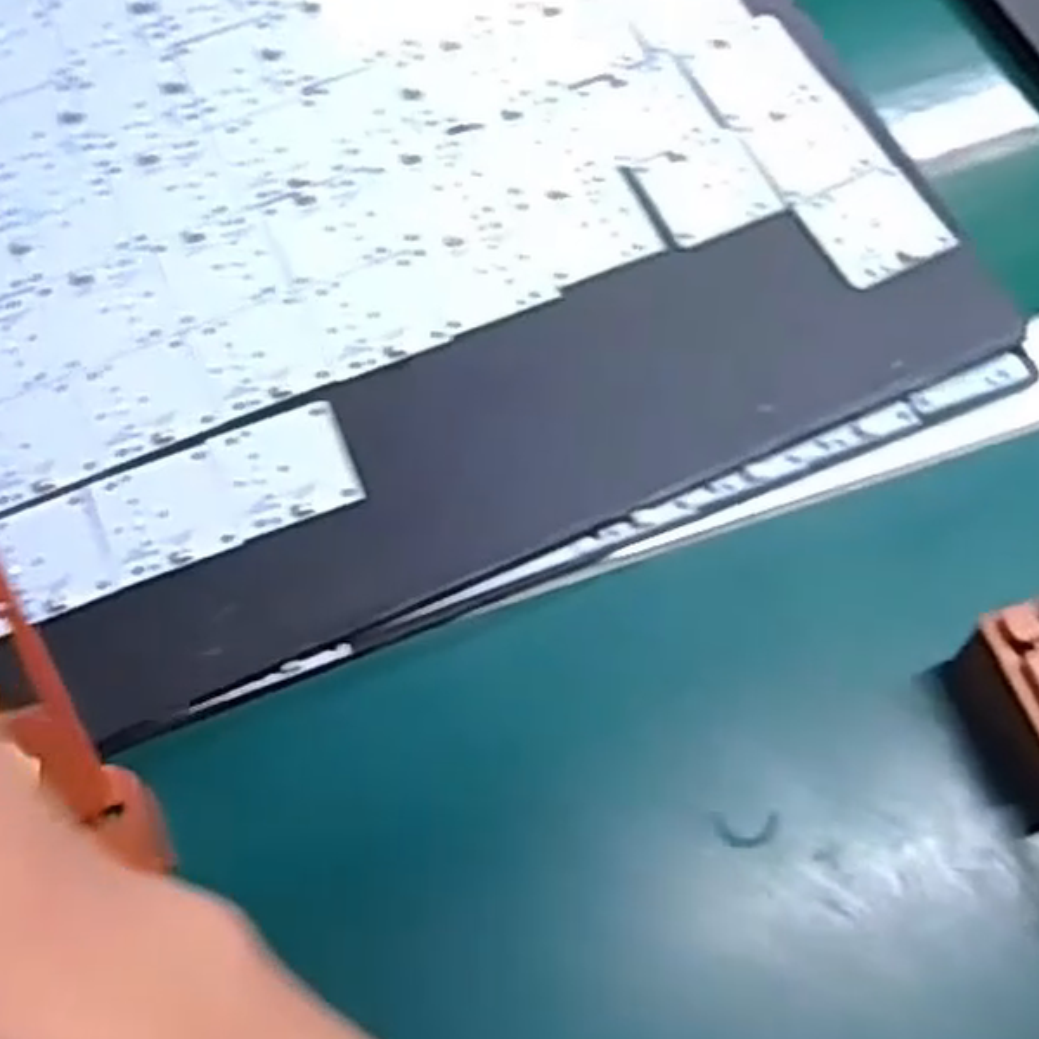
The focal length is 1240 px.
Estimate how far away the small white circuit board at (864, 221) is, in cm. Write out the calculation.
Endpoints: (821, 250), (929, 201)
True size ≈ 4.8 cm
Apparent size = √((929 - 821)² + (250 - 201)²) = 119 px
Distance = focal length · true size / apparent size = 1240 · 4.8 / 119 = 50.0 cm
